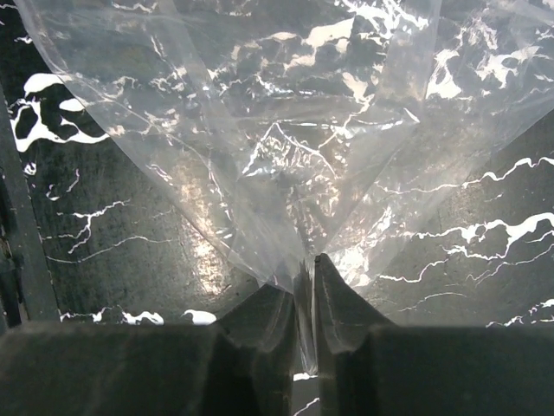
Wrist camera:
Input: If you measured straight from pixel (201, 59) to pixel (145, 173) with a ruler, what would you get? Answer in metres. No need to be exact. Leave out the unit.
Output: 0.07
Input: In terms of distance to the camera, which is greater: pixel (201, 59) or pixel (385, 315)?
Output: pixel (201, 59)
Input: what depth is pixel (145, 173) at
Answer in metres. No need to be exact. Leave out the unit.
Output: 0.22
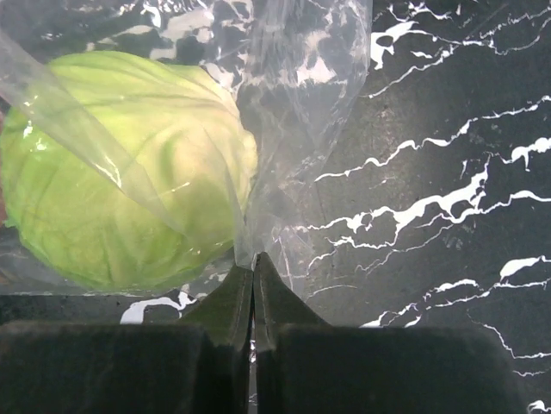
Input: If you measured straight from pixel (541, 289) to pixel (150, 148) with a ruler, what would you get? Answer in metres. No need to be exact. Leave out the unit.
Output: 0.25
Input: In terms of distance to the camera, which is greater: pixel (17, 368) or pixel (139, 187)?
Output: pixel (139, 187)
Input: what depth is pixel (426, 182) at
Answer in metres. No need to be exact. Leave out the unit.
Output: 0.22
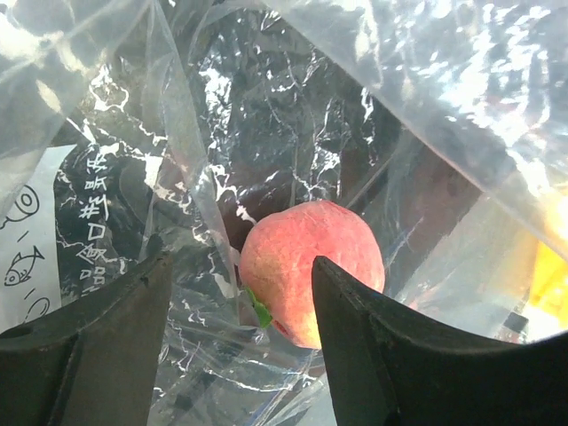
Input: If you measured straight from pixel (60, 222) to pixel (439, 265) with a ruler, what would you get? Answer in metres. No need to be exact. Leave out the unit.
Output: 0.37
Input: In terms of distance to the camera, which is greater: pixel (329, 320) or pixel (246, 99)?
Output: pixel (246, 99)
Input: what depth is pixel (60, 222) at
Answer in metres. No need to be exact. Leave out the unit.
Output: 0.14
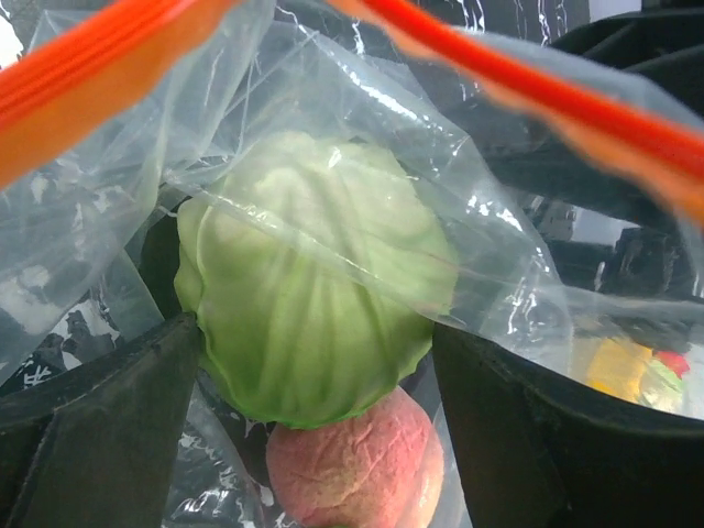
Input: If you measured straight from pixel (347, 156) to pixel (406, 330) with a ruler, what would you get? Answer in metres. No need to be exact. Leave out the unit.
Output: 0.05
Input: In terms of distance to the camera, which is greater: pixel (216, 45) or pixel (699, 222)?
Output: pixel (216, 45)
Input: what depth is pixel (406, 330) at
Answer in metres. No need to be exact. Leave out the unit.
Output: 0.14
